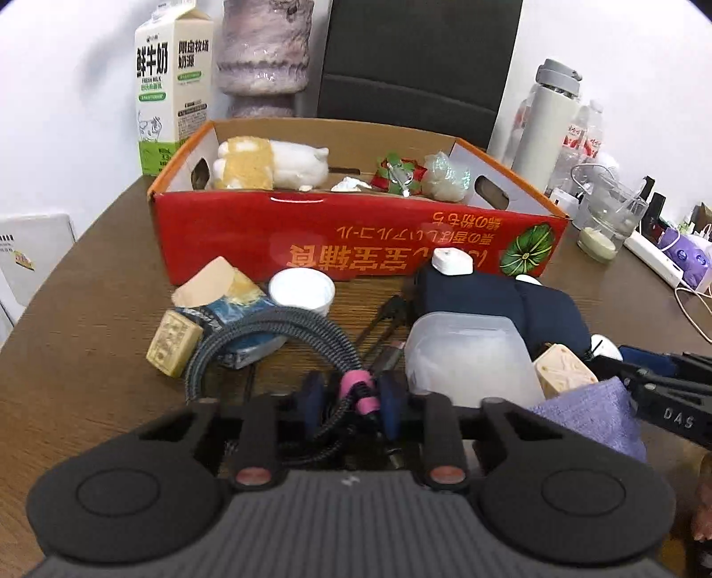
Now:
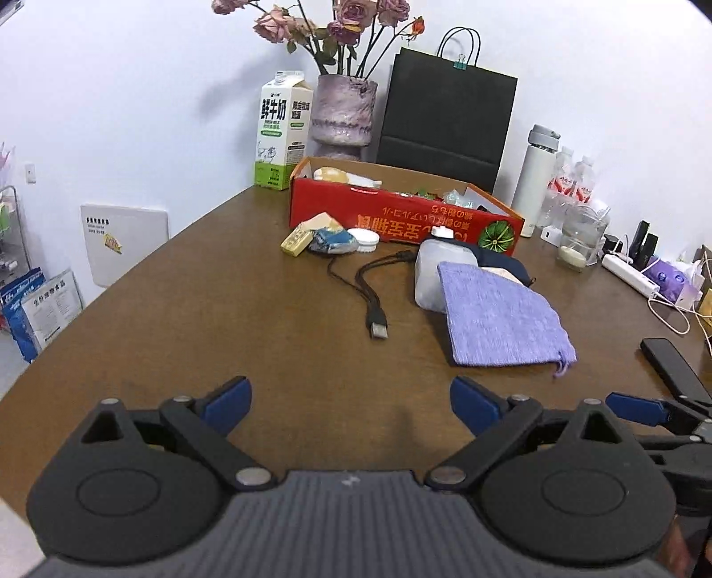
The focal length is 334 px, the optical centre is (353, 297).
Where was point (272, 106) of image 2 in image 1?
[149, 55]
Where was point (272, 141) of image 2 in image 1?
[154, 108]
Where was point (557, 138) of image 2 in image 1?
[579, 80]
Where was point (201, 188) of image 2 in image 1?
[97, 178]
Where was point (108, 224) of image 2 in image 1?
[13, 240]
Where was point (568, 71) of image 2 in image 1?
out of view
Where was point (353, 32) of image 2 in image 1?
out of view
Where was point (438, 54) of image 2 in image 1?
out of view
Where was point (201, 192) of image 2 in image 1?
[98, 183]
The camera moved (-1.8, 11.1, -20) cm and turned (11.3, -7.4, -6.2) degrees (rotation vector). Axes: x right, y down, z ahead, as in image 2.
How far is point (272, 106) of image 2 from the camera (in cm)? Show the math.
Same point in image 1: (149, 55)
Lens distortion: too large to triangulate
Estimated depth ≈ 52.3 cm
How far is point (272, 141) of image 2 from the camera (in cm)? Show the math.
Same point in image 1: (154, 108)
Lens distortion: too large to triangulate
Estimated depth ≈ 55.5 cm
